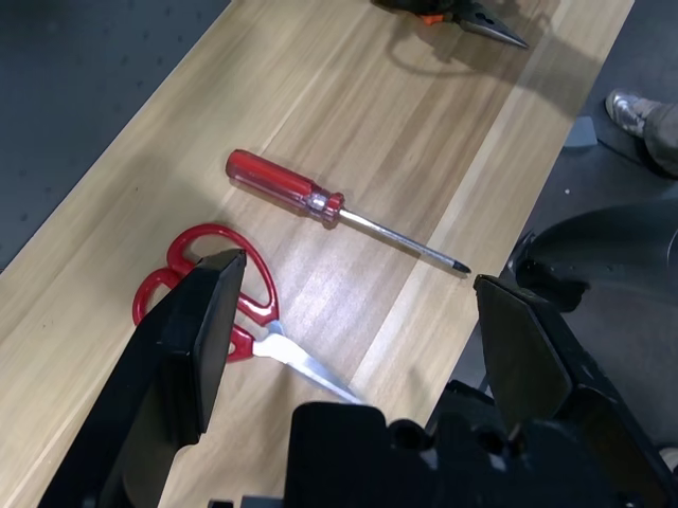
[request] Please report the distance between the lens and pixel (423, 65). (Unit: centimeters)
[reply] 31.6 cm
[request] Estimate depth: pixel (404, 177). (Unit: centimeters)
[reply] 29.1 cm
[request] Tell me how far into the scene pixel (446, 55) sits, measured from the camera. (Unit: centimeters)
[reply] 31.7 cm
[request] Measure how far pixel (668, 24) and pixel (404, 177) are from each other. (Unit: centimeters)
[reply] 112.3 cm
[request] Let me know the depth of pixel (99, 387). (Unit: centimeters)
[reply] 26.5 cm
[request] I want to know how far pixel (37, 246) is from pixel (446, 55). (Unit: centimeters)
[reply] 32.5 cm
